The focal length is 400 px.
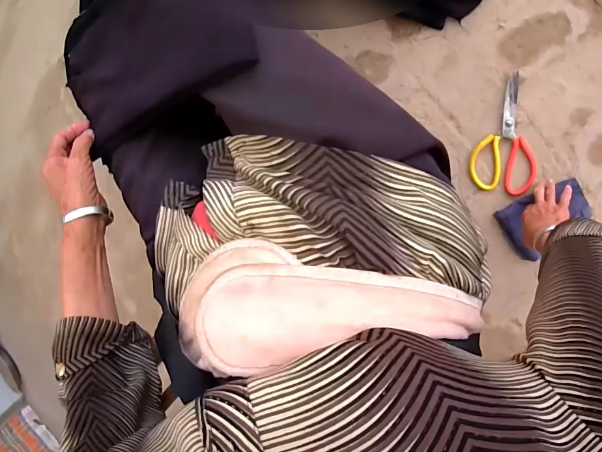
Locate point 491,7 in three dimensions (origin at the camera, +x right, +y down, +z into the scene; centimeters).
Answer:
(30.9, -39.1, 56.7)

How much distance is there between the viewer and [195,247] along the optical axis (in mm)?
338

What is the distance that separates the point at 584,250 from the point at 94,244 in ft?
1.614

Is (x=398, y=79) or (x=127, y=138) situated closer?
(x=127, y=138)

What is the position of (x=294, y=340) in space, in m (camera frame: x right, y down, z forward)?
(-0.006, 0.075, 0.257)

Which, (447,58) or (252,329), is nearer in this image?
(252,329)

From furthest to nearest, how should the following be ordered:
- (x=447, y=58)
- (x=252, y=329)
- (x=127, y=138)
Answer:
(x=447, y=58), (x=127, y=138), (x=252, y=329)

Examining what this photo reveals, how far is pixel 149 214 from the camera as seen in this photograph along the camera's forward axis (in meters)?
0.401

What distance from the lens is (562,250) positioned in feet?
1.141

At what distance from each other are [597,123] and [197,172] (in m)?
0.658

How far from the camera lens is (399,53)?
2.190ft

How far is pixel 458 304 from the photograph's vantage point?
28.9 centimetres

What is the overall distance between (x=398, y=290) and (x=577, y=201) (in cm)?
54.3

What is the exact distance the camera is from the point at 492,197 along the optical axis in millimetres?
674

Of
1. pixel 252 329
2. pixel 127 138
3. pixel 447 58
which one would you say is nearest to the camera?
pixel 252 329

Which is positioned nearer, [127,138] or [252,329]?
[252,329]

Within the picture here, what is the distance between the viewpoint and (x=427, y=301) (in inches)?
10.76

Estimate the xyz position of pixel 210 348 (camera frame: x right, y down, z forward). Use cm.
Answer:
(-6.7, 8.5, 27.4)

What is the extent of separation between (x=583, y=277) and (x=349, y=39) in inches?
23.58

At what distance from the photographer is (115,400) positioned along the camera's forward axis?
0.306 metres

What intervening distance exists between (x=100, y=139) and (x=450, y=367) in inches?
15.87

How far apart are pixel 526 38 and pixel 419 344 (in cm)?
61.4

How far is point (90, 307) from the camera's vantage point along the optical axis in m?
0.351
